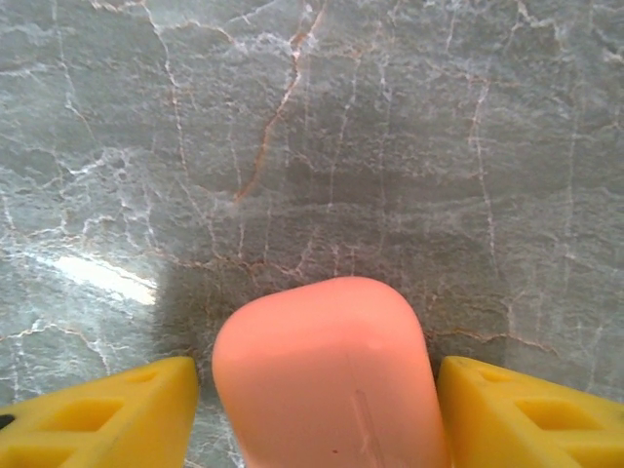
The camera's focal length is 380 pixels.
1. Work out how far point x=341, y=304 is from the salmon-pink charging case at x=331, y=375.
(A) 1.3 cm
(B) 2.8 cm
A
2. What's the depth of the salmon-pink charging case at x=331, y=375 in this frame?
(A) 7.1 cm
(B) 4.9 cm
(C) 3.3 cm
A
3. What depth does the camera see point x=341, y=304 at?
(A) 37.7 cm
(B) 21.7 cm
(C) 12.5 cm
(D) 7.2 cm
D
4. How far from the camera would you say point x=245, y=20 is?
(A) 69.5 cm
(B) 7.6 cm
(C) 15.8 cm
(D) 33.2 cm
B
